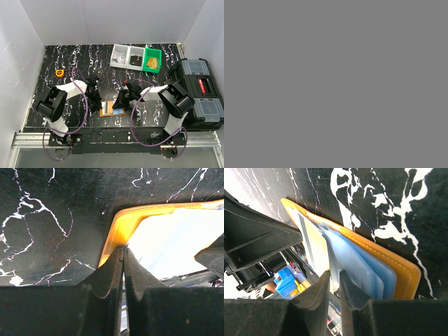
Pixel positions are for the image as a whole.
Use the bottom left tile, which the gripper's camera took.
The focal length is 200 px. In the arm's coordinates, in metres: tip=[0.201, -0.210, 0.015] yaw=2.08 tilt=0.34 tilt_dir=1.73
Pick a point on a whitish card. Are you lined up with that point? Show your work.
Whitish card: at (174, 239)
Going straight down, the gripper lands at: (120, 246)
Offset right in the image ≈ 0.040 m
Offset up in the image ≈ 0.003 m
Image right, in the arm's axes = (cos(yaw), sin(yaw)) = (cos(2.08), sin(2.08)) = (-0.487, 0.873)
Image up, in the arm's axes = (-sin(yaw), cos(yaw)) = (-0.873, -0.487)
Move = offset right × image right + offset up × image up = 0.040 × (-0.487, 0.873) + 0.003 × (-0.873, -0.487) = (-0.022, 0.033) m
Target = tip + move = (0.201, -0.210) + (-0.022, 0.033) = (0.179, -0.177) m
Length of the move = √((-0.022)² + 0.033²) = 0.040 m
Lined up (within 0.02 m)? 0.040 ≥ 0.02, so no
